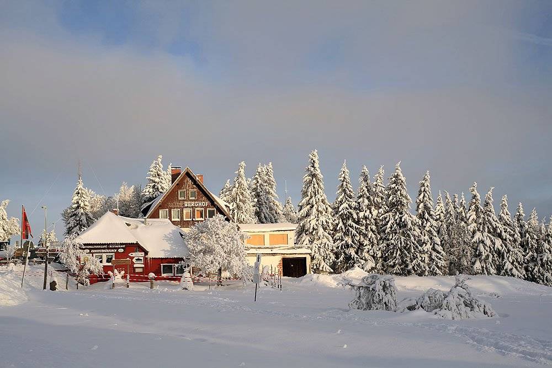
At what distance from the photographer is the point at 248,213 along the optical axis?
67625 mm

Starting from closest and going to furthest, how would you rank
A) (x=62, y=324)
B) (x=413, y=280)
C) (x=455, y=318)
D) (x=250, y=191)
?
(x=62, y=324) → (x=455, y=318) → (x=413, y=280) → (x=250, y=191)

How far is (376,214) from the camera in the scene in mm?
56469

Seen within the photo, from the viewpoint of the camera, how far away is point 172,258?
46.6 m

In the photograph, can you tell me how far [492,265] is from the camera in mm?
55219

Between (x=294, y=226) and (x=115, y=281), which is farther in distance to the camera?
(x=294, y=226)

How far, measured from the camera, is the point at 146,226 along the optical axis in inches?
1964

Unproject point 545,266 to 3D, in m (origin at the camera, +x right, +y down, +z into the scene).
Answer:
(31.47, 9.60, 58.62)

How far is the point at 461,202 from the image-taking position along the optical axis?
7362 cm

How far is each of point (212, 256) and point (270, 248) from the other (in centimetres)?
1366

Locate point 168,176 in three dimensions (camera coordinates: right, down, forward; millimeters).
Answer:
(-16944, -1127, 78875)

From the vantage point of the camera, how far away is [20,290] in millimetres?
26188

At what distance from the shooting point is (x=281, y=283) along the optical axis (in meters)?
43.3

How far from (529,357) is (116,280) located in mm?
33358

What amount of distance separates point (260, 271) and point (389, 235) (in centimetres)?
1531

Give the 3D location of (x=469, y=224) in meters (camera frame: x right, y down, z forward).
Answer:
(22.28, 4.64, 57.84)

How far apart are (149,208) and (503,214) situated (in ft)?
142

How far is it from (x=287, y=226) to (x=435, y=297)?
35.4m

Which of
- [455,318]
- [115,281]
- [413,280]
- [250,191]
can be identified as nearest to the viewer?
[455,318]

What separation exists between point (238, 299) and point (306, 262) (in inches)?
1141

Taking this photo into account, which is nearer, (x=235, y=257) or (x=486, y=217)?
(x=235, y=257)

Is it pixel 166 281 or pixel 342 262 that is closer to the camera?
pixel 166 281

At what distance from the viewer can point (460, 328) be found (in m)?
15.9
